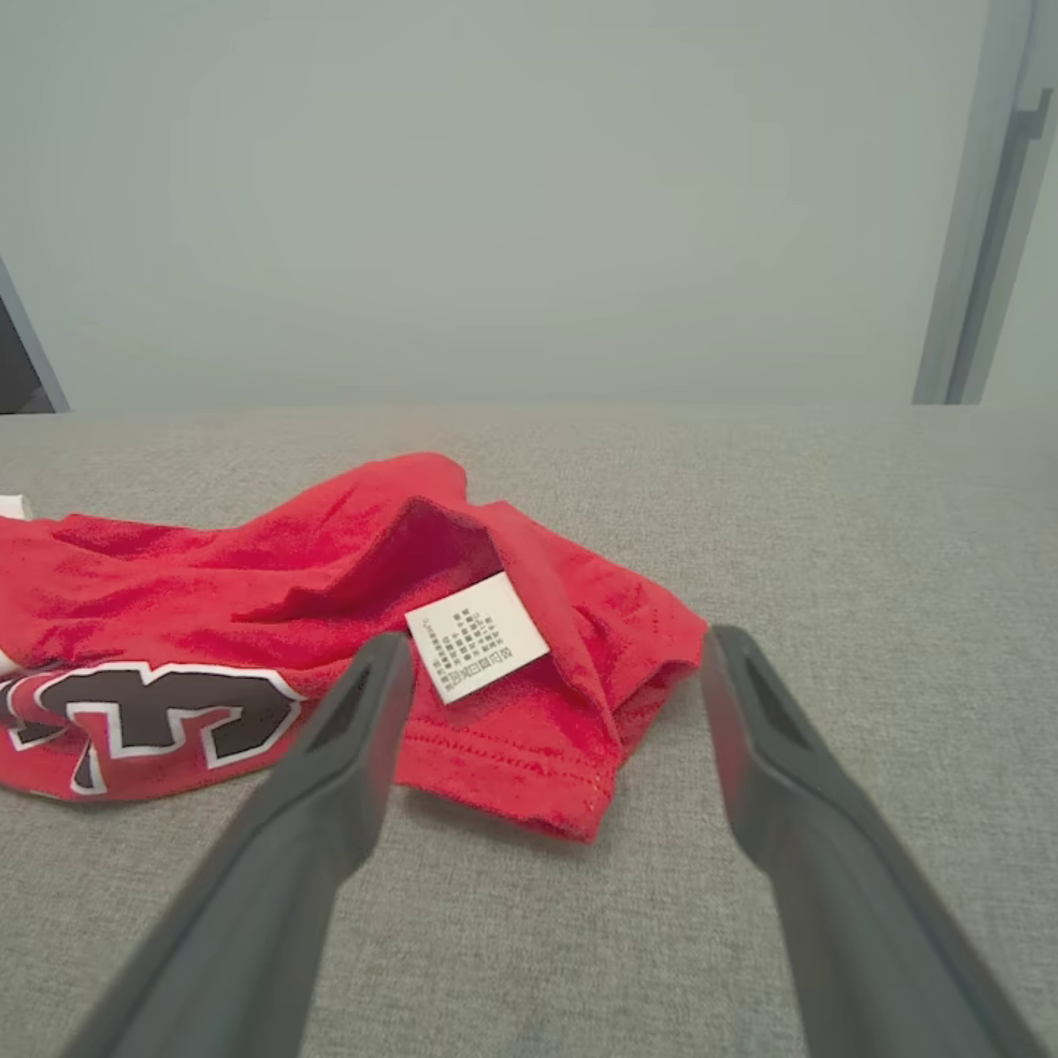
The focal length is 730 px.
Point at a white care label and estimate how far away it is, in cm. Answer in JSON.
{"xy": [470, 629], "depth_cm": 19.0}
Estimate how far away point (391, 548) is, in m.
0.213
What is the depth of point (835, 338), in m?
0.676
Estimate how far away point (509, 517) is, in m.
0.217
